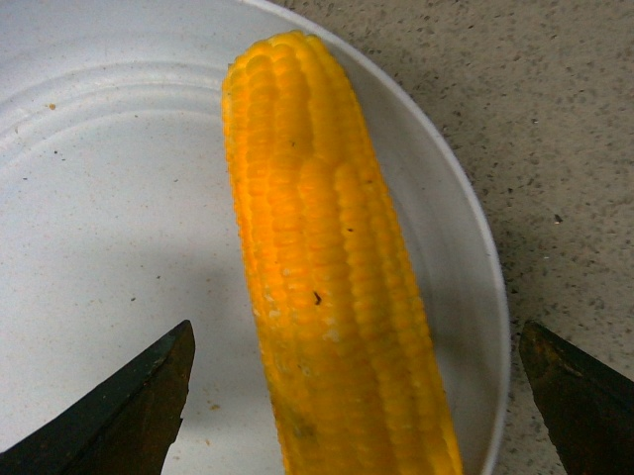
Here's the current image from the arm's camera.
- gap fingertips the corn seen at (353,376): 1.2 centimeters.
